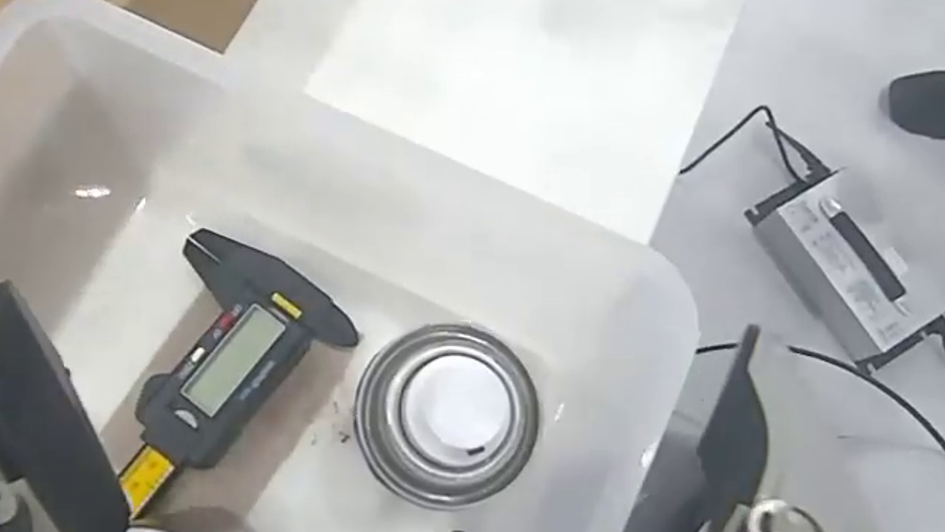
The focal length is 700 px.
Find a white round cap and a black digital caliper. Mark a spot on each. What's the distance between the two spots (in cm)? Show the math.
White round cap: at (455, 407), depth ≈ 23.4 cm
Black digital caliper: at (191, 413), depth ≈ 23.5 cm
Difference in the image plane ≈ 8.9 cm
Depth difference = 23.5 − 23.4 = 0.1 cm
Distance = √(difference in the image plane² + depth difference²) = √(8.9² + 0.1²) = 8.9 cm
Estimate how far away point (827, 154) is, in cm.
105.1
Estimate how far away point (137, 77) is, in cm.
20.0
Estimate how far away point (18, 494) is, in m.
0.087
